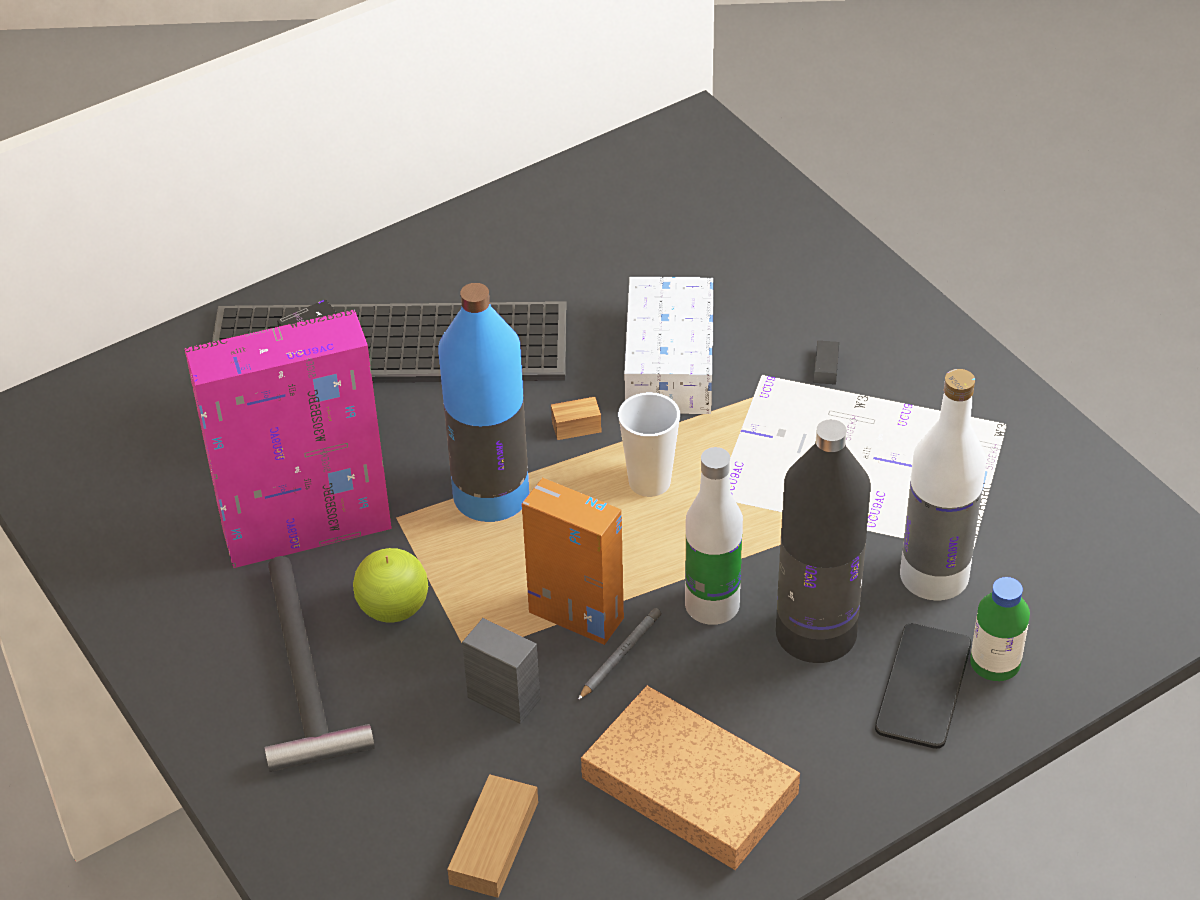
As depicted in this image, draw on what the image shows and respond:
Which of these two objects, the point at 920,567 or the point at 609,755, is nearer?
the point at 609,755

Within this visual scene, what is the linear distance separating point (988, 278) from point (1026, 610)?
77.57 inches

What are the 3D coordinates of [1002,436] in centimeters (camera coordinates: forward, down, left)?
(263.3, -1.6, -47.1)

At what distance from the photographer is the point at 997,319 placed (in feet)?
13.584

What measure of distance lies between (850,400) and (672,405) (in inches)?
10.41

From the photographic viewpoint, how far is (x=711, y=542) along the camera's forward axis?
234.9cm

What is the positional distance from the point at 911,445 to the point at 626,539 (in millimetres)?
362

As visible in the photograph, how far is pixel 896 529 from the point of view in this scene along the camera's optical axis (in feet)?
8.316

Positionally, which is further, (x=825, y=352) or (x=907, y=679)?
(x=825, y=352)

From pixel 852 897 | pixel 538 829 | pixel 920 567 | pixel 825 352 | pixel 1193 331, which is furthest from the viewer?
pixel 1193 331

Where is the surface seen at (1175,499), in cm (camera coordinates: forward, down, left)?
(255.8, 5.6, -65.5)

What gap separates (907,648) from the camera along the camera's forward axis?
2.406 m

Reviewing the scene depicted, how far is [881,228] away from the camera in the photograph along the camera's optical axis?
4325 millimetres

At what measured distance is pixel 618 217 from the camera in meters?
2.923

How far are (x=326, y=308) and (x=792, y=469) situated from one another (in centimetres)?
62.6

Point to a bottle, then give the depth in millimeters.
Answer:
(484, 410), 2427 millimeters

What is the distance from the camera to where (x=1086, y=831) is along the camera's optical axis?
132.23 inches

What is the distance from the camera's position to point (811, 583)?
7.593ft
